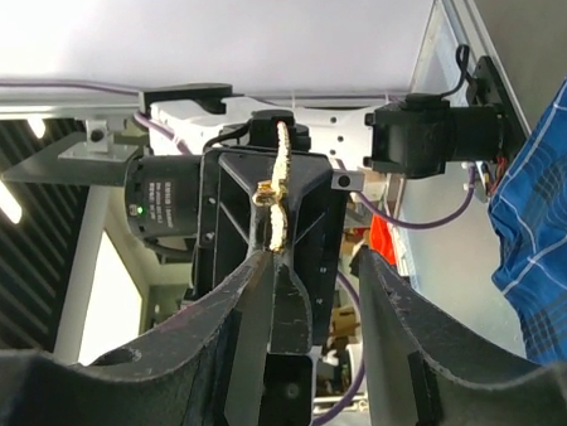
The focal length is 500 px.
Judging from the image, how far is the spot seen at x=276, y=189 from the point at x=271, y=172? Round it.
Approx. 2 inches
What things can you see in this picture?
There are black gripper fingers, black robot parts, purple cables, a blue checked cloth, a pale surface and some bright lights.
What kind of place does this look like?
An indoor workspace with robot equipment
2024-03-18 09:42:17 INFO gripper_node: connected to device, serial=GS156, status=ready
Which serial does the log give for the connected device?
GS156
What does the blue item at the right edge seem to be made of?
Woven fabric
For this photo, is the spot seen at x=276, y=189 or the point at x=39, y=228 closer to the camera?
The spot seen at x=276, y=189
